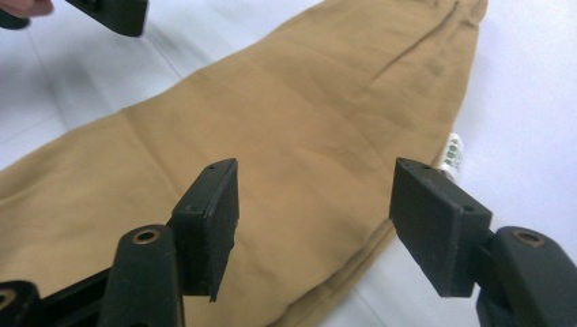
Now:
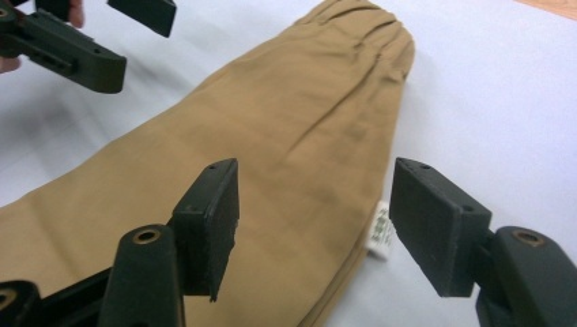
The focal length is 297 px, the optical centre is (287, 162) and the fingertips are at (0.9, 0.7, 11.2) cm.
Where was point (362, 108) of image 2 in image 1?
[441, 47]
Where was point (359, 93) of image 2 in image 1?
[438, 34]
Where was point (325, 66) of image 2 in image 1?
[407, 9]
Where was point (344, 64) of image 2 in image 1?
[424, 9]
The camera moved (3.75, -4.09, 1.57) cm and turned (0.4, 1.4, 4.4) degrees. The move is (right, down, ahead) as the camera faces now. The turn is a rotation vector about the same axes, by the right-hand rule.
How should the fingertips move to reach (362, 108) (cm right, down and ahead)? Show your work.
Same point in image 1: (441, 47)
Lens distortion: small
With the camera's turn undone = (441, 47) rotated by (-0.4, -1.4, -4.4) degrees = (422, 40)
Shift in y = 40 − 108 = -68 px
Pixels from centre = 40 − 162 = -122 px
Depth = (focal length × move down − pixels from centre × move ahead) / shift = (297 × (-4.09) − (-122) × 1.57) / (-68) = (-1214.73 − (-191.54)) / (-68) = -1023.19 / (-68) = 15.0 cm
Right of the camera = (x − centre x) × depth / focal length = (362 − 287) × 15.0 / 297 = 3.8 cm
Down from the camera = (y − centre y) × depth / focal length = (108 − 162) × 15.0 / 297 = -2.7 cm
From the fingertips = (right, down, depth) − fingertips = (3.8, -2.7, 15.0) − (0.9, 0.7, 11.2) = (2.9, -3.4, 3.8) cm
Between the fingers? no
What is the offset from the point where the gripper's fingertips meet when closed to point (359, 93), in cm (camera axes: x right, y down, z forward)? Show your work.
Same point in image 1: (438, 34)
Lens distortion: small
With the camera's turn undone = (438, 34) rotated by (-0.4, -1.4, -4.4) degrees = (419, 27)
Shift in y = 27 − 93 = -66 px
Pixels from centre = 27 − 162 = -135 px
Depth = (focal length × move down − pixels from centre × move ahead) / shift = (297 × (-4.09) − (-135) × 1.57) / (-66) = (-1214.73 − (-211.95)) / (-66) = -1002.78 / (-66) = 15.2 cm
Right of the camera = (x − centre x) × depth / focal length = (359 − 287) × 15.2 / 297 = 3.7 cm
Down from the camera = (y − centre y) × depth / focal length = (93 − 162) × 15.2 / 297 = -3.5 cm
From the fingertips = (right, down, depth) − fingertips = (3.7, -3.5, 15.2) − (0.9, 0.7, 11.2) = (2.8, -4.2, 4.0) cm
Between the fingers? no
